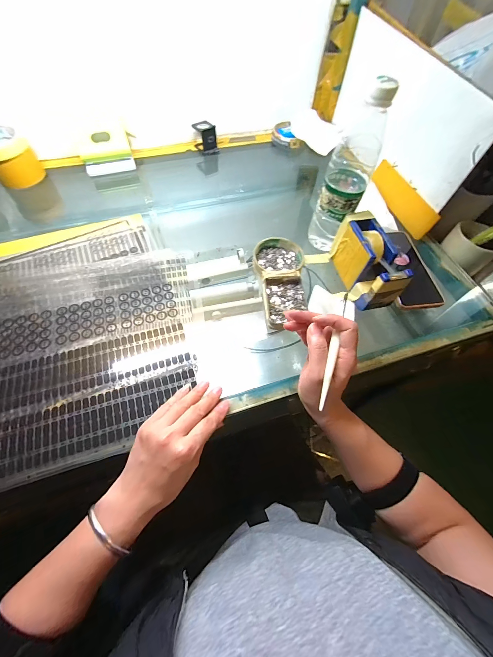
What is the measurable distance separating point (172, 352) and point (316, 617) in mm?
290

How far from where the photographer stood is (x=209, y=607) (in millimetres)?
193

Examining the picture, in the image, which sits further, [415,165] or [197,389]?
[415,165]

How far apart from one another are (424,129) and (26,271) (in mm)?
722

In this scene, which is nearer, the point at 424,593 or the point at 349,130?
the point at 424,593

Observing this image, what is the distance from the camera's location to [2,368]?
34.5 centimetres

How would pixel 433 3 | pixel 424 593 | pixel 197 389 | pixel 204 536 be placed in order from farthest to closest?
1. pixel 433 3
2. pixel 204 536
3. pixel 197 389
4. pixel 424 593

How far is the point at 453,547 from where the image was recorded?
26.2 centimetres

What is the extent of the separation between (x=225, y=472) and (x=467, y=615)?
1.143 feet

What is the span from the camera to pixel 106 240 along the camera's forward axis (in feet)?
1.540

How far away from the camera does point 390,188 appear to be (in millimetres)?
550

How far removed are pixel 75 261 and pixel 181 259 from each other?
0.177 m

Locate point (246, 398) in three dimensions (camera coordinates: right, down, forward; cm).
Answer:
(0.0, 9.2, 34.5)

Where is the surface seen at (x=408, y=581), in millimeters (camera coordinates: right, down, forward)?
(121, 189, 197)

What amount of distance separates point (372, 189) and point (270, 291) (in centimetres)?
35.8

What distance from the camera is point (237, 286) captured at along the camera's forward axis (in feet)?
1.865

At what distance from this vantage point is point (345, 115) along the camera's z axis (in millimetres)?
613

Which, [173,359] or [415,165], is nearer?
[173,359]

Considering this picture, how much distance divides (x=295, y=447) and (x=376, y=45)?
78.5 cm

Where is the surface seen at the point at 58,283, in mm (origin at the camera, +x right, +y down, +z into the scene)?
(-298, -71, 419)

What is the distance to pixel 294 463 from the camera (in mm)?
462

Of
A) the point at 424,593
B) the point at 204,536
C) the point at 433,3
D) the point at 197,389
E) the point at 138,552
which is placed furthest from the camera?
the point at 433,3

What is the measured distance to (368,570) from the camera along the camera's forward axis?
8.08 inches
